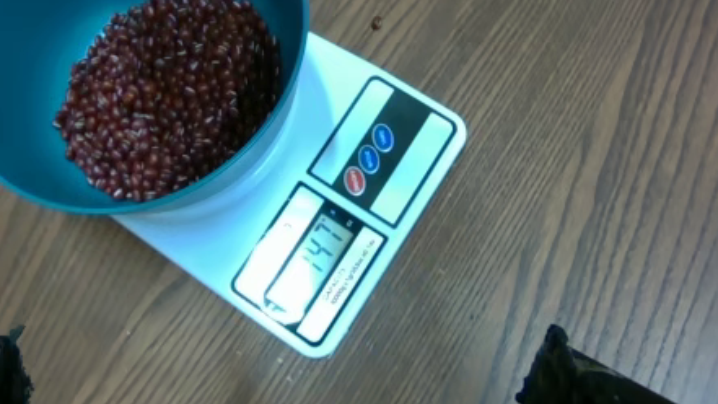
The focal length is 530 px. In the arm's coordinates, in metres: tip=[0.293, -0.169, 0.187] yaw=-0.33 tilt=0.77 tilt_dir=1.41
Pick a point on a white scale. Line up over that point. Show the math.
White scale: pixel (365, 196)
Spot straight below the gripper: (342, 355)
Gap right in the image ≈ 0.015 m
Gap up in the image ≈ 0.080 m
Image right, in the arm's axes = (cos(yaw), sin(yaw)) = (cos(-0.33), sin(-0.33)) = (0.946, -0.324)
Image up, in the arm's axes = (-sin(yaw), cos(yaw)) = (0.324, 0.946)
Move = gap right × image right + gap up × image up = 0.015 × (0.946, -0.324) + 0.080 × (0.324, 0.946) = (0.040, 0.071) m
Goal = tip + move = (0.293, -0.169) + (0.040, 0.071) = (0.333, -0.098) m
Distance to move = √(0.040² + 0.071²) = 0.081 m
Lined up before the move (within 0.02 m)? 0.081 ≥ 0.02, so no
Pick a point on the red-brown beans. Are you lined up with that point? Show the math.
Red-brown beans: pixel (178, 82)
Spot straight below the gripper: (342, 355)
Gap right in the image ≈ -0.077 m
Gap up in the image ≈ 0.131 m
Image right, in the arm's axes = (cos(yaw), sin(yaw)) = (cos(-0.33), sin(-0.33)) = (0.946, -0.324)
Image up, in the arm's axes = (-sin(yaw), cos(yaw)) = (0.324, 0.946)
Move = gap right × image right + gap up × image up = -0.077 × (0.946, -0.324) + 0.131 × (0.324, 0.946) = (-0.030, 0.149) m
Goal = tip + move = (0.293, -0.169) + (-0.030, 0.149) = (0.263, -0.020) m
Distance to move = √((-0.030)² + 0.149²) = 0.152 m
Lined up (within 0.02 m)? 0.152 ≥ 0.02, so no
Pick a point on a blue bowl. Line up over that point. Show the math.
Blue bowl: pixel (25, 131)
Spot straight below the gripper: (342, 355)
Gap right in the image ≈ -0.154 m
Gap up in the image ≈ 0.107 m
Image right, in the arm's axes = (cos(yaw), sin(yaw)) = (cos(-0.33), sin(-0.33)) = (0.946, -0.324)
Image up, in the arm's axes = (-sin(yaw), cos(yaw)) = (0.324, 0.946)
Move = gap right × image right + gap up × image up = -0.154 × (0.946, -0.324) + 0.107 × (0.324, 0.946) = (-0.111, 0.151) m
Goal = tip + move = (0.293, -0.169) + (-0.111, 0.151) = (0.182, -0.018) m
Distance to move = √((-0.111)² + 0.151²) = 0.187 m
Lined up before the move (within 0.02 m)? 0.187 ≥ 0.02, so no
